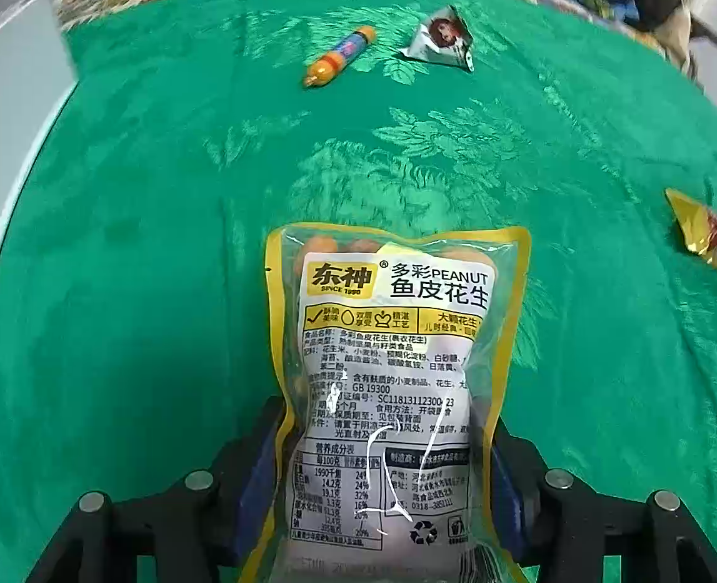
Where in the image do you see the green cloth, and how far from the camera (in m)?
(153, 251), 0.15 metres

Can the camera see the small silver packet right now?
Yep.

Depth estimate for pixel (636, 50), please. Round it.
About 0.40 metres.

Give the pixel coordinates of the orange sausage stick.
(339, 56)

